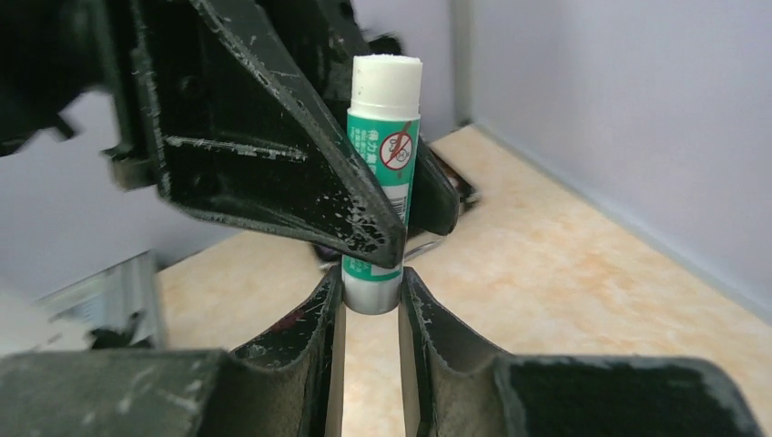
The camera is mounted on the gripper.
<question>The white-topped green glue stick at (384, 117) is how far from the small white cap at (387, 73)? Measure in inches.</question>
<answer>0.4 inches</answer>
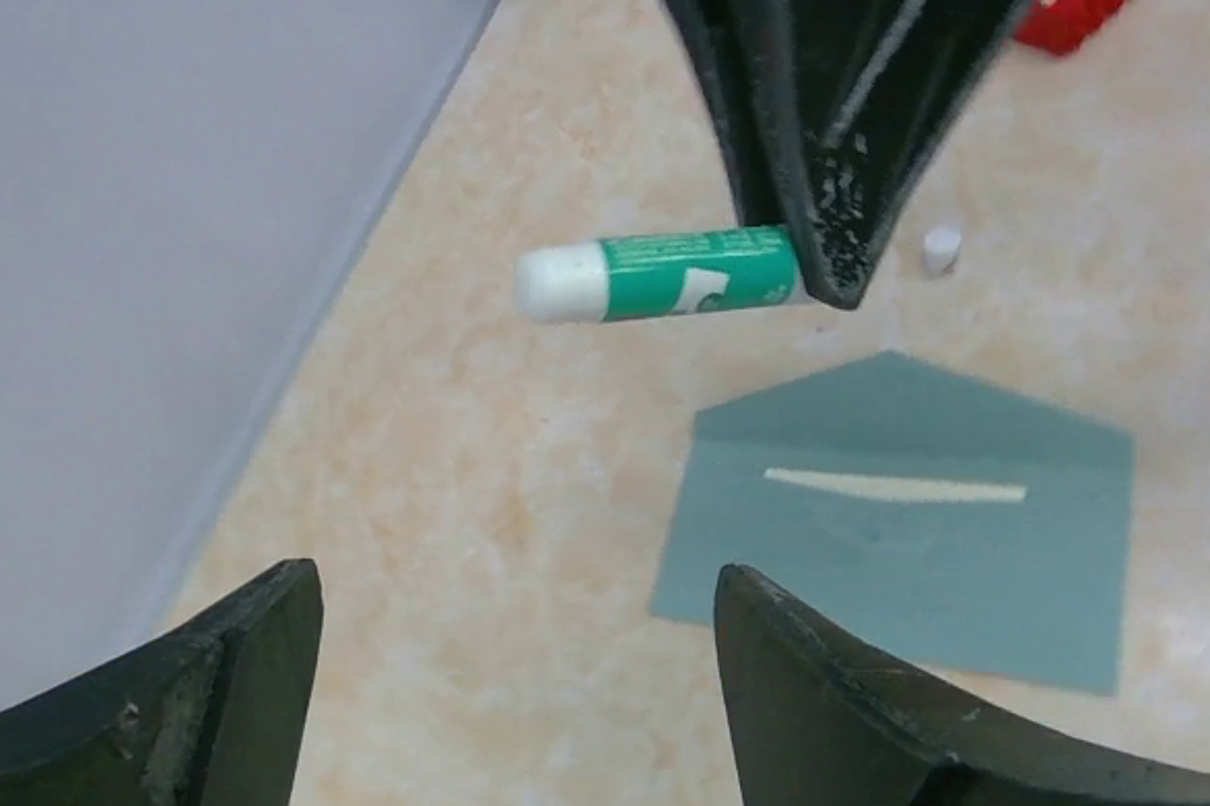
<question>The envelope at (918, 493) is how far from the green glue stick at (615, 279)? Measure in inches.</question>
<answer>13.0 inches</answer>
